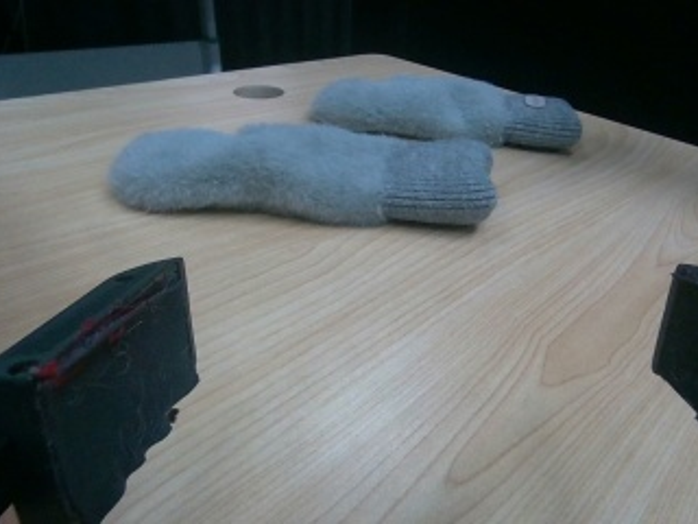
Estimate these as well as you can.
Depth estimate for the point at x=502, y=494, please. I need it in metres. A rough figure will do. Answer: 0.14
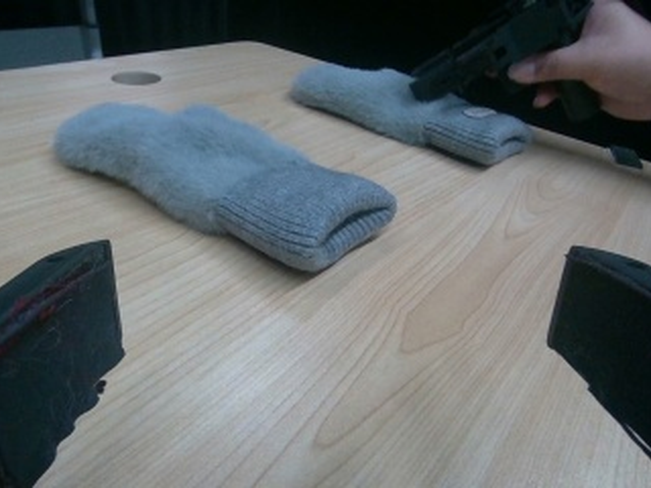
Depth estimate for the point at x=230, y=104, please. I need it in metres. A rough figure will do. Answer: 0.42
